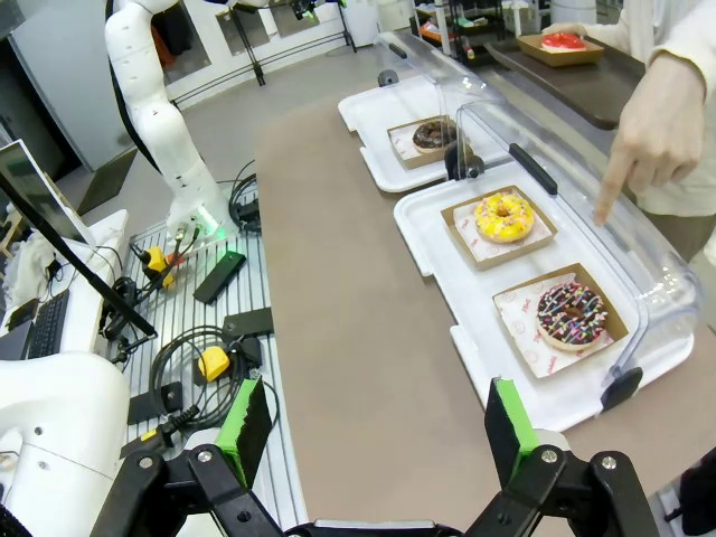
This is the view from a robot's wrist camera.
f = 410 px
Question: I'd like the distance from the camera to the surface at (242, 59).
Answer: 140.7 in

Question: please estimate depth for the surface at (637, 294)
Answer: 11.9 in

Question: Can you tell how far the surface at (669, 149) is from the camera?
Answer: 9.7 in

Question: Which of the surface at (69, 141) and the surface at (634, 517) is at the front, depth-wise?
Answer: the surface at (634, 517)

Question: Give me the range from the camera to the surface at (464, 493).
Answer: 15.8 in

